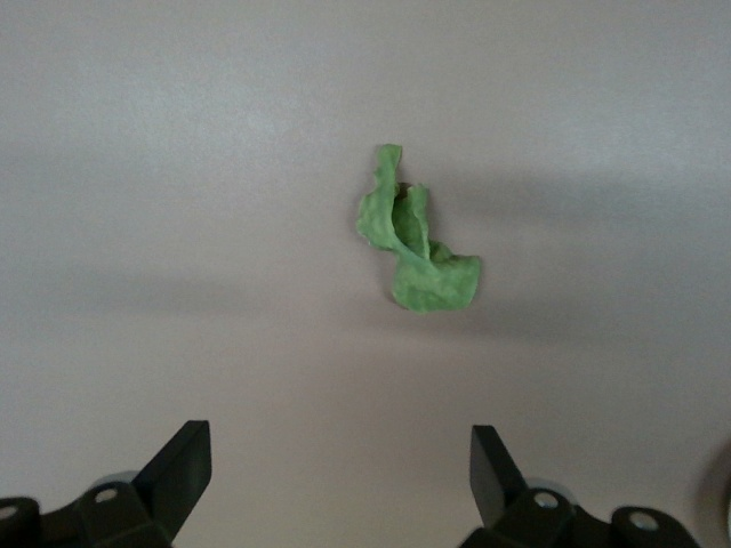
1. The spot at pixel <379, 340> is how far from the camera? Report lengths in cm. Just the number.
36.6
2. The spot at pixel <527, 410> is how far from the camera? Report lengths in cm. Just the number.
37.8
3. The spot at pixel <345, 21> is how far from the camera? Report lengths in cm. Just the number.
30.3
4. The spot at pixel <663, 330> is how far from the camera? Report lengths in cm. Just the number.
35.6
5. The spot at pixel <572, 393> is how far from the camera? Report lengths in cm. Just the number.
37.3
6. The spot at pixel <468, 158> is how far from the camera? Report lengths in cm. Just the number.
32.6
